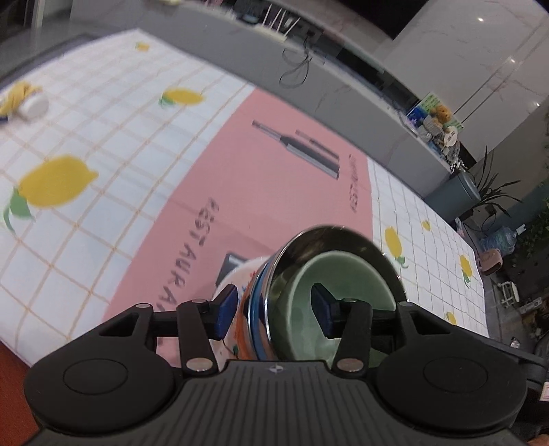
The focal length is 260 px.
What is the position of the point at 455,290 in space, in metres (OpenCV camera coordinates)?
(0.405, 0.137, 0.462)

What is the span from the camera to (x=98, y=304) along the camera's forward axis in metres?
0.173

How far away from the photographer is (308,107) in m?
1.359

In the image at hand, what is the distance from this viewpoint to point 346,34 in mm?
1154

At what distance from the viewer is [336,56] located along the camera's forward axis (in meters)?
1.295

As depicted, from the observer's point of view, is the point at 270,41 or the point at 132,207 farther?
the point at 270,41

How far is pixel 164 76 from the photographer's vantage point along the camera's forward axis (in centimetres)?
36.1

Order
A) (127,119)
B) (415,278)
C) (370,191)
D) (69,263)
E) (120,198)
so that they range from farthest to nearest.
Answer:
(370,191), (415,278), (127,119), (120,198), (69,263)

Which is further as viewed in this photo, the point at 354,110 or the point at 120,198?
the point at 354,110

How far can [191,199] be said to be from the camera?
269 mm

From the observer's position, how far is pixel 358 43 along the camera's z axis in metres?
1.178

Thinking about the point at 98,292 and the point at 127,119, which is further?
the point at 127,119

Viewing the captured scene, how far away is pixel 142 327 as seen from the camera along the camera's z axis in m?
0.076

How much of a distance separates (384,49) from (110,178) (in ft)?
5.306

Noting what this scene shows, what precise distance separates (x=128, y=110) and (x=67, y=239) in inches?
8.14

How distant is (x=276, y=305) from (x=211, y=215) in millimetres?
168

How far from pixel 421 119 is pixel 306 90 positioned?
808mm

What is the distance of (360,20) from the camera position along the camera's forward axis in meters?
1.055

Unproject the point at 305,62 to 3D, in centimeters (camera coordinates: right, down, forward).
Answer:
(15.9, -88.8, 114.6)

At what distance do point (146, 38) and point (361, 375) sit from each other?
68.1 centimetres

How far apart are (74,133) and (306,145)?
1.207 ft

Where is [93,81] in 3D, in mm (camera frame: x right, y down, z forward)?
(-293, -239, 282)

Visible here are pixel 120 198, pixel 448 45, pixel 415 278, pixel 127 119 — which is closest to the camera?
pixel 120 198
